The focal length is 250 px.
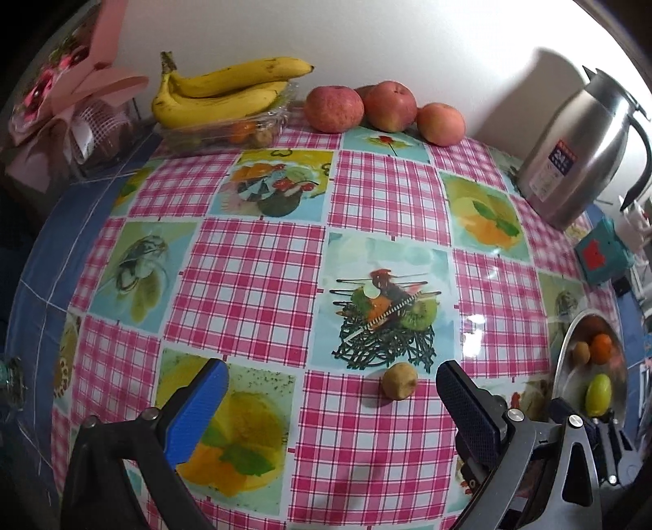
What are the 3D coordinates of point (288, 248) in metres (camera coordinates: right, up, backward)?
(-0.036, 0.034, -0.211)

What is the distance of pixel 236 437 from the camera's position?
0.147m

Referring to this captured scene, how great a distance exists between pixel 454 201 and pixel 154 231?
1.087 ft

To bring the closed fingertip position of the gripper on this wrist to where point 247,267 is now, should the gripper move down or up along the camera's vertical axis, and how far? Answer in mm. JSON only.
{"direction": "up", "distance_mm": 51}

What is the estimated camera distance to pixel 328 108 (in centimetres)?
25.0

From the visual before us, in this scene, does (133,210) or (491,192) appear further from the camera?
(491,192)

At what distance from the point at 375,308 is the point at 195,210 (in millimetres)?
202

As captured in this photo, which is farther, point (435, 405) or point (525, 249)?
point (525, 249)

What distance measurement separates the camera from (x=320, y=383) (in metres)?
0.169

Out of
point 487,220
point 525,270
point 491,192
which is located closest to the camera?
point 525,270

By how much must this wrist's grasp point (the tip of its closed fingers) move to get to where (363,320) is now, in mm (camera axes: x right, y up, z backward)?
(26, 9, -59)

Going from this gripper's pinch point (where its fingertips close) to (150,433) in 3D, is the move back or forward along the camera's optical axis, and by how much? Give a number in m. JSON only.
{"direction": "back", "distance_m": 0.078}

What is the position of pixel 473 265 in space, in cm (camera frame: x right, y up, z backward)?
(14.0, 2.1, -21.6)

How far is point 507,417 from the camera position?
0.061m

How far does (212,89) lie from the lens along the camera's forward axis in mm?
221

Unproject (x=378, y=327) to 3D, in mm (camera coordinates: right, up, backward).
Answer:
(37, -31, -188)

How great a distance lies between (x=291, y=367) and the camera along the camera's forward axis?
6.79 inches

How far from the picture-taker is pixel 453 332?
0.188m

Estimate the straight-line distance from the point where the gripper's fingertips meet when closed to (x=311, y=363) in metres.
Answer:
0.050

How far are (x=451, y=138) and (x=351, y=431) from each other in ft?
1.202

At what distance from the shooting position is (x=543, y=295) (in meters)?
0.207

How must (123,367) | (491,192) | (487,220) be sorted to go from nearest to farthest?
(123,367) < (487,220) < (491,192)

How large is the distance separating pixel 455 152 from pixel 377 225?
215 millimetres

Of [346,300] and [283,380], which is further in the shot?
[346,300]

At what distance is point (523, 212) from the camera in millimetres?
257

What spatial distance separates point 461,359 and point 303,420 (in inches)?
5.21

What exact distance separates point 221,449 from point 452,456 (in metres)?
0.176
